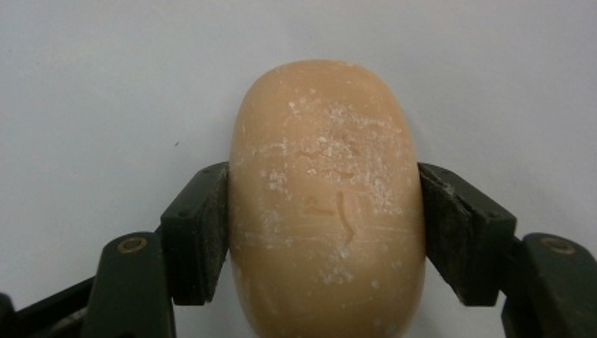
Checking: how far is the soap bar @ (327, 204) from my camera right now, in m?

0.070 m

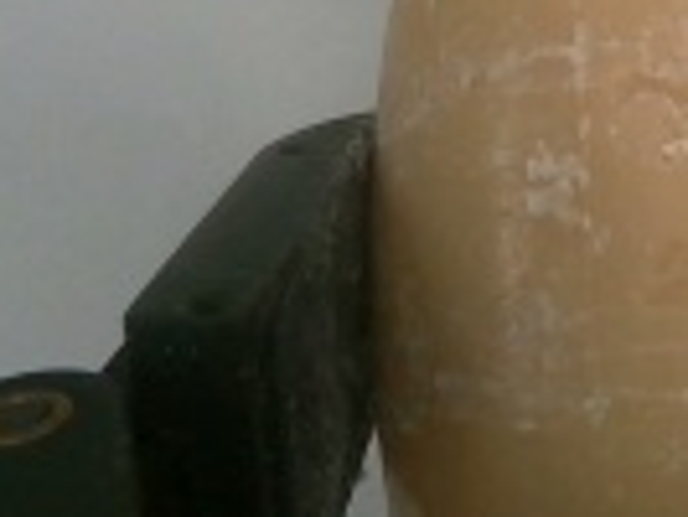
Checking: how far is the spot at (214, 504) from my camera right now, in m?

0.073 m

